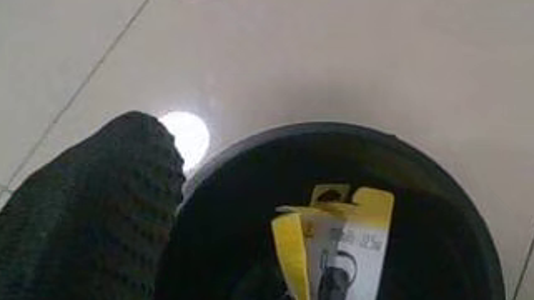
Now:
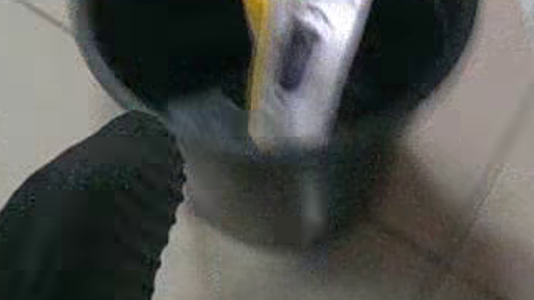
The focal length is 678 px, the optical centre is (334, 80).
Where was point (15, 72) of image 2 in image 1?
hidden
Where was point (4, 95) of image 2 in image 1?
out of view
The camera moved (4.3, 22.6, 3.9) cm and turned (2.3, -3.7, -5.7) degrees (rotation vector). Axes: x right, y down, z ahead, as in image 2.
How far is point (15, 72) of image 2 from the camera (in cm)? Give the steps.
Same point in image 1: hidden, so can't triangulate
Estimated depth ~ 69.3 cm
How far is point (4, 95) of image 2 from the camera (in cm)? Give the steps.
Same point in image 1: out of view, so can't triangulate
Estimated depth ~ 67.9 cm
